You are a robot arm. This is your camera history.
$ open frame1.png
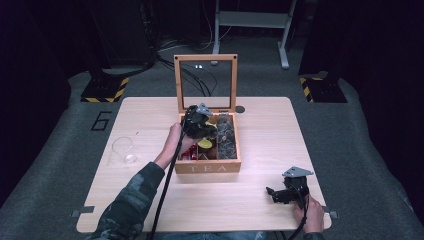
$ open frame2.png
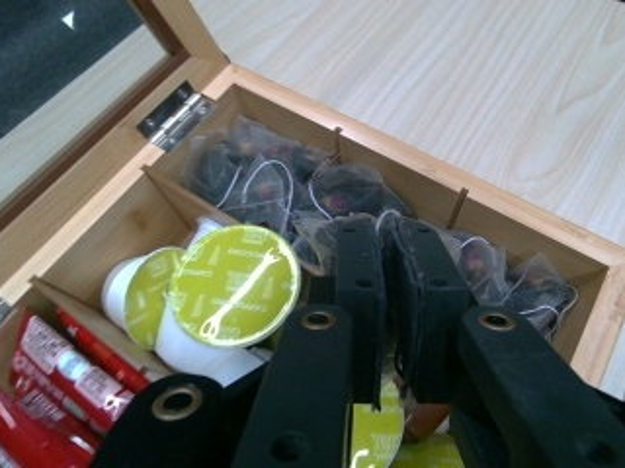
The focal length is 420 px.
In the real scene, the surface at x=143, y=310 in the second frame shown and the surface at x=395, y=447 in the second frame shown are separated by 134 mm, point to point.
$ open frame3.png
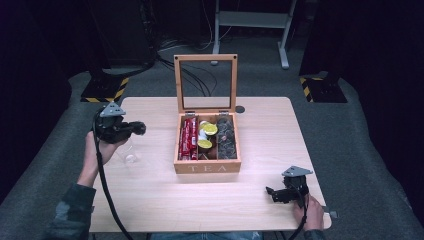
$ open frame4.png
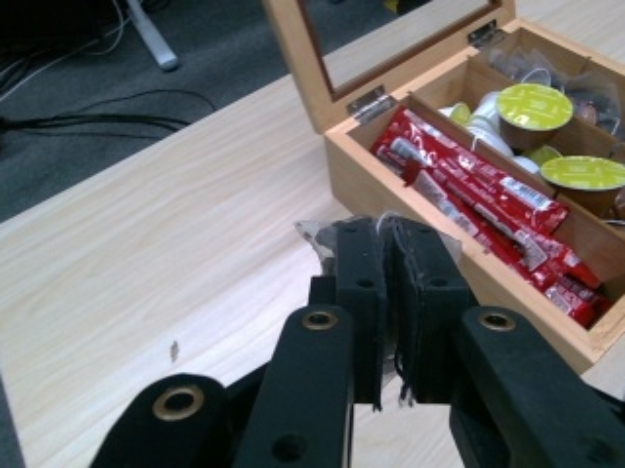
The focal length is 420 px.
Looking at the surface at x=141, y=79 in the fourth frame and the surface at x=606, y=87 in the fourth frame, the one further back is the surface at x=141, y=79 in the fourth frame.
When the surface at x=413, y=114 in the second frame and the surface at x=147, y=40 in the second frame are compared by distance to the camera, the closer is the surface at x=413, y=114 in the second frame.
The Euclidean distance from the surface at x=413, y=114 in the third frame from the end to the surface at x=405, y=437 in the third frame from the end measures 228 mm.
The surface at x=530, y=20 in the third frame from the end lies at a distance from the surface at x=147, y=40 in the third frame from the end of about 331 mm.
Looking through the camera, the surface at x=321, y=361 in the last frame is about 63 mm away.
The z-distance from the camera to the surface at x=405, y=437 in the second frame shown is 172 mm.
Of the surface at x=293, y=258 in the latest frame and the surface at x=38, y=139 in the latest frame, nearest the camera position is the surface at x=293, y=258 in the latest frame.
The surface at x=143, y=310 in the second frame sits 210 mm from the camera.
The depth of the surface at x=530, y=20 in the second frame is 348 mm.
